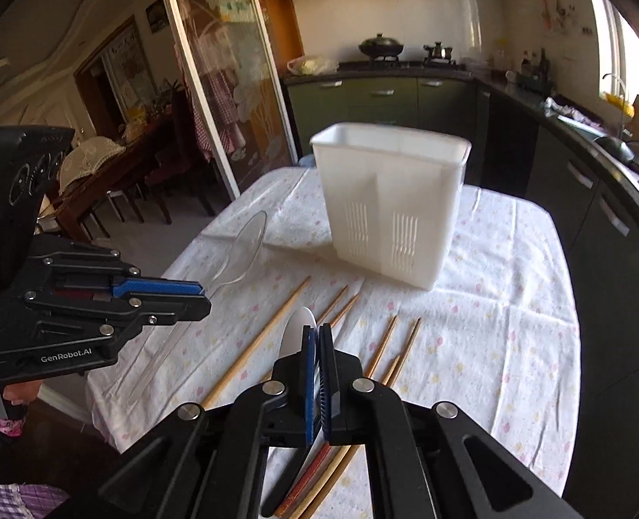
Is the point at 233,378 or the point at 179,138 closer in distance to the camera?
the point at 233,378

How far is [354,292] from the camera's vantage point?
304 millimetres

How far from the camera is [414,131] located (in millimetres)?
228

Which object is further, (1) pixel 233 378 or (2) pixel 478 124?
(2) pixel 478 124

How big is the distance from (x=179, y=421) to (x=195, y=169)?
1.956m

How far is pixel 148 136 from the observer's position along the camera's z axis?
5.178 ft

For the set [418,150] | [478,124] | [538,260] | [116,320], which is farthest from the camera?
[478,124]

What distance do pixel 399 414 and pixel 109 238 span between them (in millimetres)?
2977

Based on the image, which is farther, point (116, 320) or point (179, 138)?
point (179, 138)

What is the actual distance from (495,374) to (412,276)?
0.142 m

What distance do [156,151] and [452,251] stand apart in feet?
7.038

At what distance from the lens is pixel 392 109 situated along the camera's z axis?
1548 mm

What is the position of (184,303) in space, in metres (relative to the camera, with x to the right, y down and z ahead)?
(-0.080, 0.026, 0.143)

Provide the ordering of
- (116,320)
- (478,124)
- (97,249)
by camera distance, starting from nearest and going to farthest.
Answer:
1. (116,320)
2. (97,249)
3. (478,124)

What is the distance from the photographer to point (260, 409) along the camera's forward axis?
66 millimetres

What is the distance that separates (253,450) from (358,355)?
0.694ft

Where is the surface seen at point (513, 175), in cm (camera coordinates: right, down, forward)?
(86.8, -38.1, 92.5)

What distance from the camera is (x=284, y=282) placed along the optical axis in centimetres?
33.4

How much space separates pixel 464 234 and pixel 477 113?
5.183 feet

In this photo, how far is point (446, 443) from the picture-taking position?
0.167 feet

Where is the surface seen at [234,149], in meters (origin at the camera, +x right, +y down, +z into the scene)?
(-0.430, -0.568, 1.253)

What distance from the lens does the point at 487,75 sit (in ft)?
4.378

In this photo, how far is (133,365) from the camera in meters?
0.271
